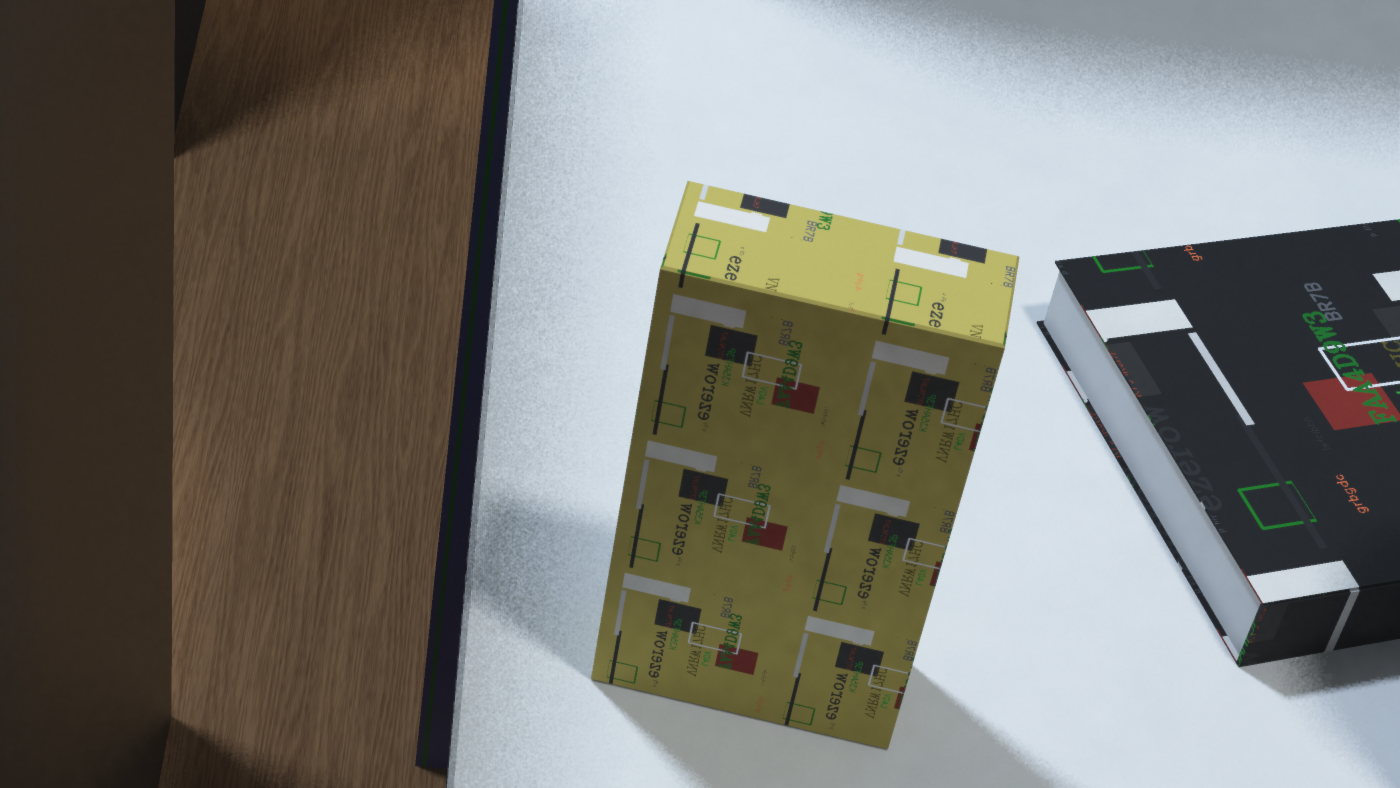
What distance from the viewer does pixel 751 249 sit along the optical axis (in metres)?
0.745

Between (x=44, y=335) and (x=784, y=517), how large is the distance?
30.1cm

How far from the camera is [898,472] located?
76.9 centimetres

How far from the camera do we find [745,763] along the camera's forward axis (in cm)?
83.8

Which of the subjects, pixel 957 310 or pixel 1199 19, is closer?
pixel 957 310

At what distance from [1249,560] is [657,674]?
0.199 metres

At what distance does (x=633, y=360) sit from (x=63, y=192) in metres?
0.208

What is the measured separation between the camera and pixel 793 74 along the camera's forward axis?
1.095m

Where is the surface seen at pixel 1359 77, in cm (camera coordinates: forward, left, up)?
(114.8, -27.8, 13.3)

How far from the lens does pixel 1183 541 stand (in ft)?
3.030

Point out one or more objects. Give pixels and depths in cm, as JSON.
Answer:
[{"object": "box", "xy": [797, 460], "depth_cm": 77.3}]

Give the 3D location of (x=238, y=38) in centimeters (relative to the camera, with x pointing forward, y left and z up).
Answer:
(204.3, 34.6, 26.7)

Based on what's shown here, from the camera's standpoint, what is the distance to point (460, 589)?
1471 millimetres

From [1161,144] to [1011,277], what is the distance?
365 mm

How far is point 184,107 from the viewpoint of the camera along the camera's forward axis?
1976mm

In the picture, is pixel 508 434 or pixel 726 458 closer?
pixel 726 458

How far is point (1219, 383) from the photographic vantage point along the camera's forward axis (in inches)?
37.34

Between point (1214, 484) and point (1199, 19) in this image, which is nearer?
point (1214, 484)
